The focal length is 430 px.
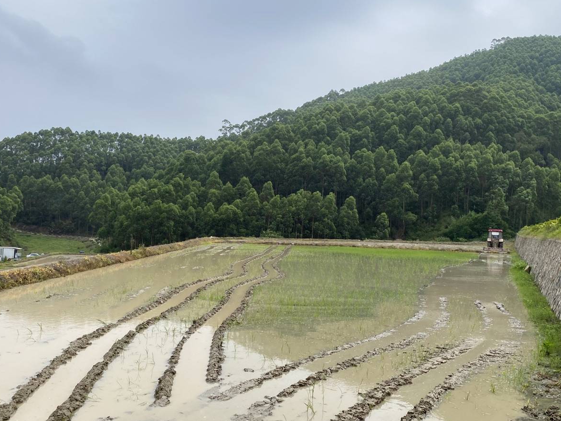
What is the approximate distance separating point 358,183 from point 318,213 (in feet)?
42.5

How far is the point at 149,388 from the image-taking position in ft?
20.2

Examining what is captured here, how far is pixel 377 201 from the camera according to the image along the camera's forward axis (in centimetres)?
6757

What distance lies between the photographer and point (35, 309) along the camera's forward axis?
447 inches

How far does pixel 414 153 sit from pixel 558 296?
70.2 m

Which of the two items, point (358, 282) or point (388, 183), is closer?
point (358, 282)

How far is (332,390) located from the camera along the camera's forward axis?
6.09 meters

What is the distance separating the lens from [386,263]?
2513 cm

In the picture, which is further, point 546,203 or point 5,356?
point 546,203

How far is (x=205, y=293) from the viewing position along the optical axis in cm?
1435

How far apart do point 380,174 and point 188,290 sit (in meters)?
59.1

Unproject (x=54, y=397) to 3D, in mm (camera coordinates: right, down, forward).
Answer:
(-2942, 2438, 5820)

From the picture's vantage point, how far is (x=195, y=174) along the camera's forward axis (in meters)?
79.6

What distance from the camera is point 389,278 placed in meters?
18.6

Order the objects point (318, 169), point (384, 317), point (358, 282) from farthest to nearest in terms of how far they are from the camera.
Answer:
point (318, 169) → point (358, 282) → point (384, 317)

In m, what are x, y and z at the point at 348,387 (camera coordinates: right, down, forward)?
(0.98, 2.54, 6.22)

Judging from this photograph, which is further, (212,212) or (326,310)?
(212,212)

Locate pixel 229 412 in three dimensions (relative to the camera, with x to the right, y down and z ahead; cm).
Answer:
(-62, 248, 539)

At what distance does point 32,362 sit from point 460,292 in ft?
43.3

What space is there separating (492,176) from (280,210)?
33.5 metres

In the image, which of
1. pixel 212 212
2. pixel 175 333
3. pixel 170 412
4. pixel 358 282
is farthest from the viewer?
pixel 212 212

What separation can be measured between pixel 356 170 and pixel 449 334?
6284 centimetres

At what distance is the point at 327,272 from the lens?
2050cm
